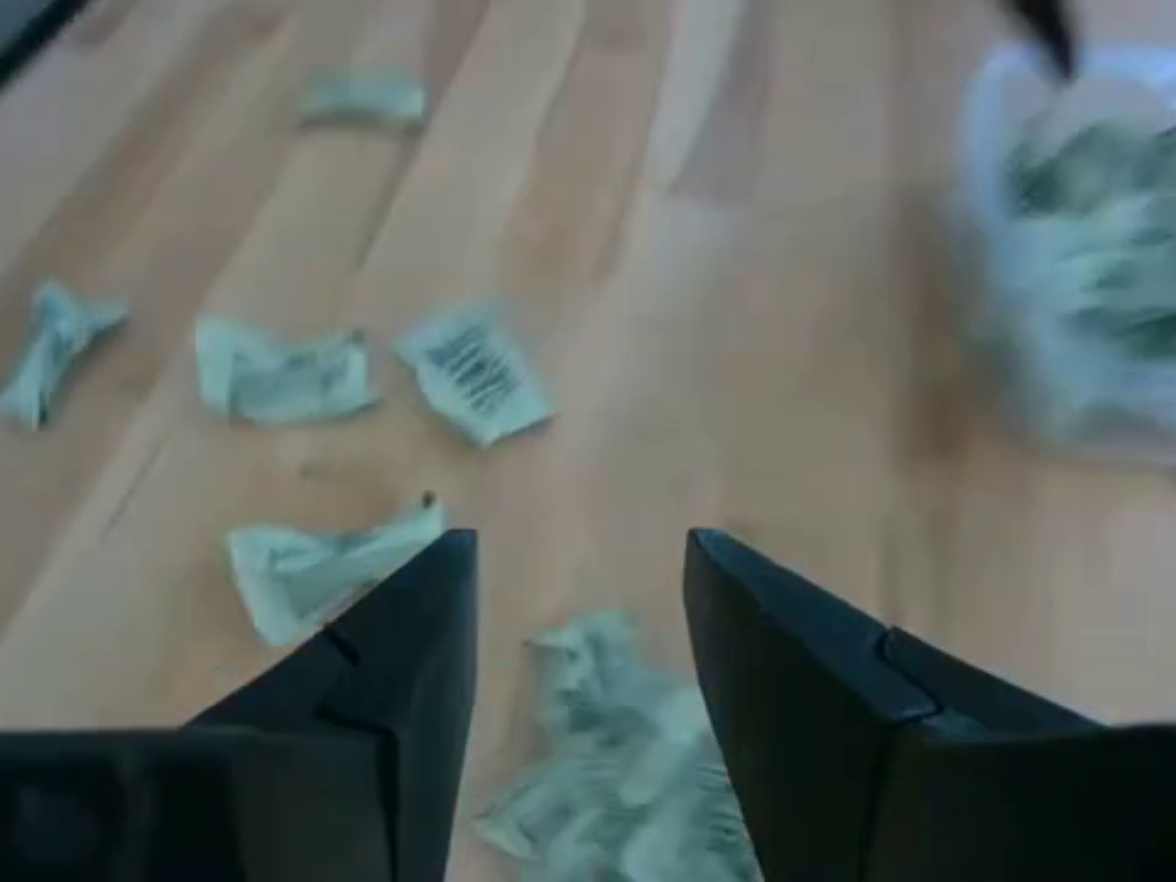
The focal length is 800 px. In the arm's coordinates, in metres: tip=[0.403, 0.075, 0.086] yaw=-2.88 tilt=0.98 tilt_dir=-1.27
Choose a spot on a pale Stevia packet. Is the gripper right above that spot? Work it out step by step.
Pale Stevia packet: pixel (74, 319)
Spot straight below the gripper: (594, 739)
Offset right in the image ≈ -0.156 m
Offset up in the image ≈ 0.126 m
Image right, in the arm's axes = (cos(yaw), sin(yaw)) = (cos(-2.88), sin(-2.88)) = (-0.966, -0.259)
Image up, in the arm's axes = (-sin(yaw), cos(yaw)) = (0.259, -0.966)
Move = offset right · image right + offset up · image up = -0.156 · (-0.966, -0.259) + 0.126 · (0.259, -0.966) = (0.183, -0.081) m
Target = tip + move = (0.403, 0.075) + (0.183, -0.081) = (0.586, -0.006) m
Distance to move = √(0.183² + (-0.081)²) = 0.200 m
Lined up (within 0.02 m)? 0.200 ≥ 0.02, so no
